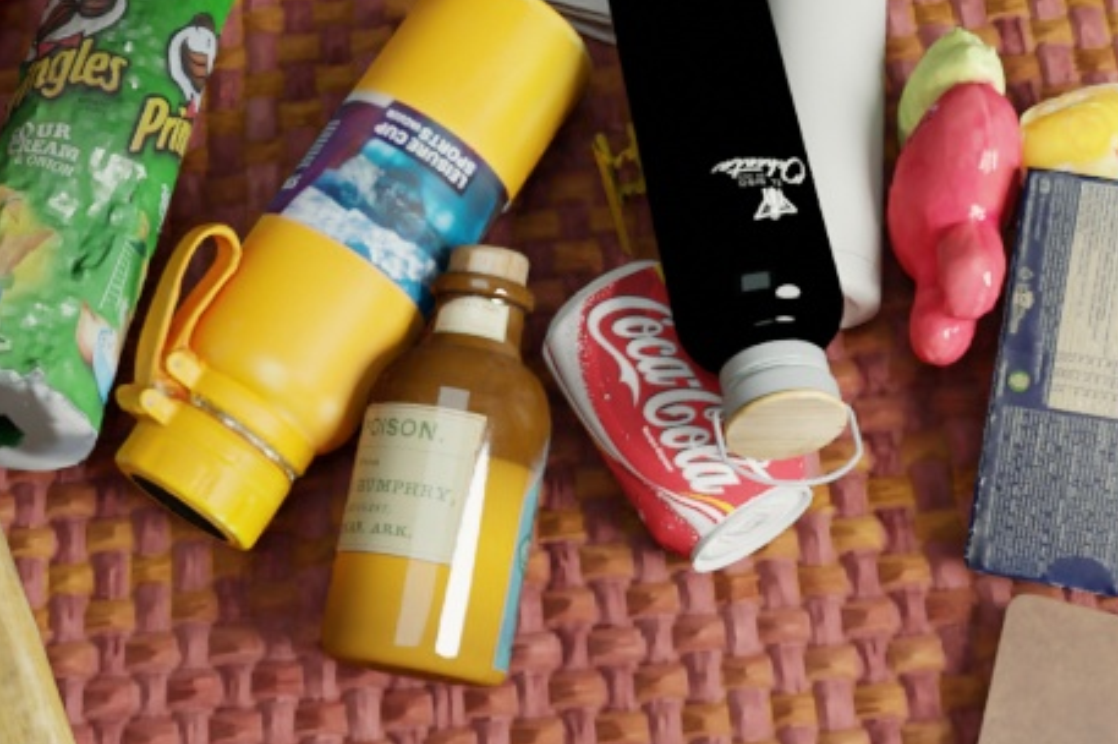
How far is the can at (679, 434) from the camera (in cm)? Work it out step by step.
Edge pixels: (573, 294), (761, 548)
Real span: about 11.7 cm
Span in pixels = sqrt((761 - 573)^2 + (548 - 294)^2) = 316 px
Focal length: about 2240 px
Distance = focal length * real span / span in pixels = 2240 * 11.7 / 316 = 82.9 cm
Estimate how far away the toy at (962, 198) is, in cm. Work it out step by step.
Edge pixels: (974, 34), (932, 366)
Real span: about 12.6 cm
Span in pixels = sqrt((974 - 932)^2 + (366 - 34)^2) = 335 px
Distance = focal length * real span / span in pixels = 2240 * 12.6 / 335 = 84.3 cm
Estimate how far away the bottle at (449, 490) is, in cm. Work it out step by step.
Edge pixels: (488, 244), (410, 673)
Real span: about 15.8 cm
Span in pixels = sqrt((488 - 410)^2 + (673 - 244)^2) = 436 px
Distance = focal length * real span / span in pixels = 2240 * 15.8 / 436 = 81.2 cm
